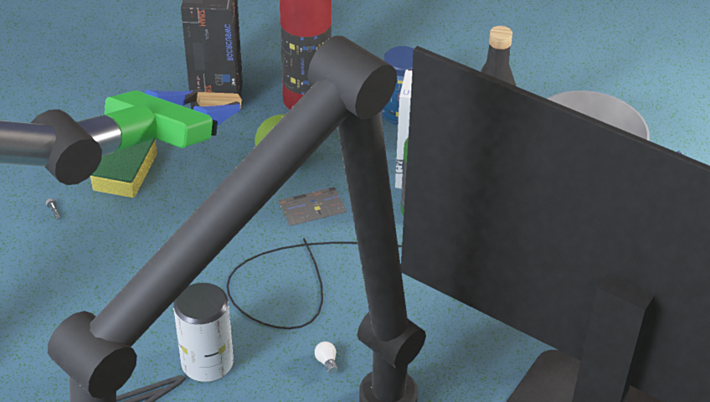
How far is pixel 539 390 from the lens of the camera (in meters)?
1.59

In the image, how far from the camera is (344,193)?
184.7 centimetres

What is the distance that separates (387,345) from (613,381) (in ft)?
0.84

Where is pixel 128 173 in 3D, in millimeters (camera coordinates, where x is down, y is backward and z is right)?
(-39, -1818, -323)

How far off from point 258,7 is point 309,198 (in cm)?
46.6

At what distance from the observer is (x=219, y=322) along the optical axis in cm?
153.4

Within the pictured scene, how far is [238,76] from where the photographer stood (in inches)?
76.78

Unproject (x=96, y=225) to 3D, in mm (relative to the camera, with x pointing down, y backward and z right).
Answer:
(35, -1795, -364)

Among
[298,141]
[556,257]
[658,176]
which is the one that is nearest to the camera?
[298,141]

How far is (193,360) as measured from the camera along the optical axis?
157.3 cm

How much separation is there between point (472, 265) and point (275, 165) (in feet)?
1.43

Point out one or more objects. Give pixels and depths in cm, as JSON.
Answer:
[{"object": "bulb", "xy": [326, 356], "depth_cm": 161.0}]

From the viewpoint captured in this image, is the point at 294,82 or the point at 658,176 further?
the point at 294,82

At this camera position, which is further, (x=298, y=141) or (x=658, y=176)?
(x=658, y=176)

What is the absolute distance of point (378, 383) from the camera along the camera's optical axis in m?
1.52

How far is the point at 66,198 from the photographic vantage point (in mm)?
1832

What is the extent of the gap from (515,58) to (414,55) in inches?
30.18

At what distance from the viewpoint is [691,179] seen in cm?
122.7
